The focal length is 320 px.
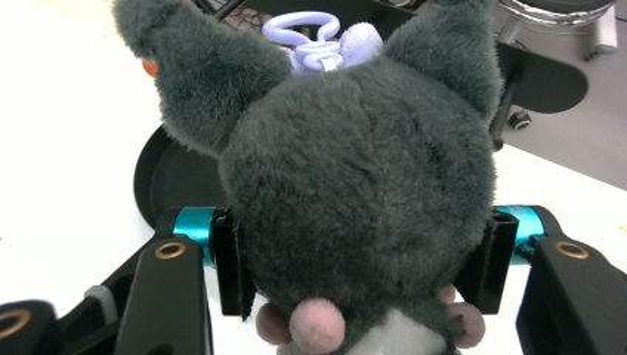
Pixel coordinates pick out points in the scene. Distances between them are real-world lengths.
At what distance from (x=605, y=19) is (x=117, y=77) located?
165.5 cm

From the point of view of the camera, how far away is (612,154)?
3.352ft

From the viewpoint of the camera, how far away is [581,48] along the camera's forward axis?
1224mm

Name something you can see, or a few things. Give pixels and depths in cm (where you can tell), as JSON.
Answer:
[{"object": "grey plush toy", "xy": [355, 163], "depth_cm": 5.1}, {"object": "lilac clip", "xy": [318, 33]}]

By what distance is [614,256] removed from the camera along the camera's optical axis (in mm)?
289

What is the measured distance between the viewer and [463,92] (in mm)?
63

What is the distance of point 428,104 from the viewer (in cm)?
5.5

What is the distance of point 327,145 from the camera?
5.2 centimetres

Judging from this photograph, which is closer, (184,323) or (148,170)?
(184,323)

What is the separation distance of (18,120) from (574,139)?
1.378 m

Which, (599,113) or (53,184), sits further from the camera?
(599,113)

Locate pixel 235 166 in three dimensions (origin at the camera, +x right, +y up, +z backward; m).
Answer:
(-0.014, 0.002, -0.058)

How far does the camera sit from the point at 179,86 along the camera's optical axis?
60mm

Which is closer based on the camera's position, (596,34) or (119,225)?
(119,225)

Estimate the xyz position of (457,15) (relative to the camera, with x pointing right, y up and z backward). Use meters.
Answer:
(0.029, 0.032, -0.063)

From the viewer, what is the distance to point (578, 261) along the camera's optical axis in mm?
64

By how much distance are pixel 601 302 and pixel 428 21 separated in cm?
6.0

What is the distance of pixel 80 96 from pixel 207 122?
0.394 m
